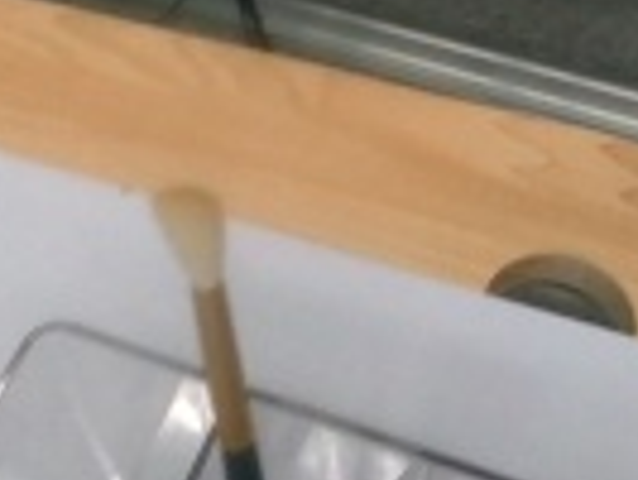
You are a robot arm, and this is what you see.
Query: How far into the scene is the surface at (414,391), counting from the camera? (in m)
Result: Maybe 0.321 meters.
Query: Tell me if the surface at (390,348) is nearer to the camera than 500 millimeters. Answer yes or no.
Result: yes
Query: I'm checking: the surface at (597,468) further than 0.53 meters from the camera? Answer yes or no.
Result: no
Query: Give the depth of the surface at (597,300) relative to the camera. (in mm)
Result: That's 365 millimeters.
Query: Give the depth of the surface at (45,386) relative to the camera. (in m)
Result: About 0.214 meters.
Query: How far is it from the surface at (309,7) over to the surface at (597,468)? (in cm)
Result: Around 109.7 centimeters, point to point.
